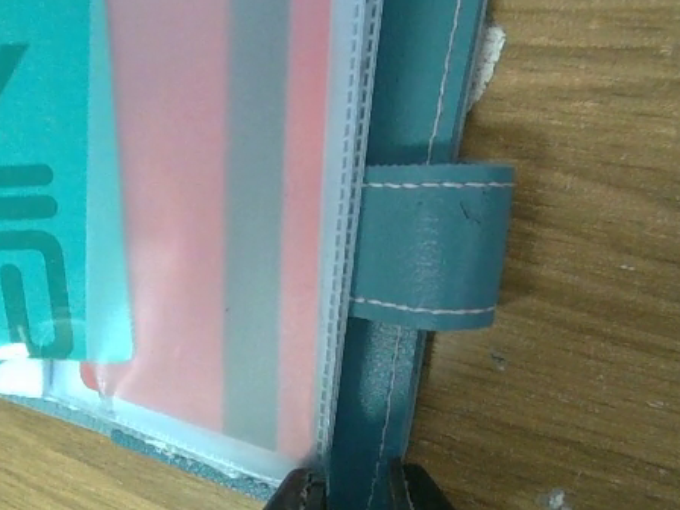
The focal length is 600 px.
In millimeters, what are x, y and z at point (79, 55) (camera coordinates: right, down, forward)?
(-42, -32, 98)

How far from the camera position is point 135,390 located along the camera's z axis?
10.4 centimetres

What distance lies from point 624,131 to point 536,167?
0.012 m

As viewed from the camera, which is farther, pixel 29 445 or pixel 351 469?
pixel 29 445

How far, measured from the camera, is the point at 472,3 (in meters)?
0.081

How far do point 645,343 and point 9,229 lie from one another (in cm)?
10.5

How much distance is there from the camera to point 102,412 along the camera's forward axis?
0.110 m

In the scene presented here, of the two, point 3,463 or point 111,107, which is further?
point 3,463

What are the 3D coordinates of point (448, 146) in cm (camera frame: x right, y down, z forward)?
(1.5, -1.5, 8.2)

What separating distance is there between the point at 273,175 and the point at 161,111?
22mm

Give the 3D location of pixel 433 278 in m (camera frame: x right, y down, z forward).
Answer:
(0.012, 0.003, 0.076)

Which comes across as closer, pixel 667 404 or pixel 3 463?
pixel 667 404

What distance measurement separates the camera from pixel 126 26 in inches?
3.70

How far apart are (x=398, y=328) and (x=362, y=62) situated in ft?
0.120

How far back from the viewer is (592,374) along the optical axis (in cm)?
8.2

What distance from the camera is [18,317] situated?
0.354 feet

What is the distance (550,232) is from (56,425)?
0.352 feet

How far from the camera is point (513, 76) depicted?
0.084m

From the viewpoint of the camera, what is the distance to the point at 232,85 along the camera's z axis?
0.086 m

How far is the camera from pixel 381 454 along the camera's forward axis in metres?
0.090

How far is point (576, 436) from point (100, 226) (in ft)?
0.271
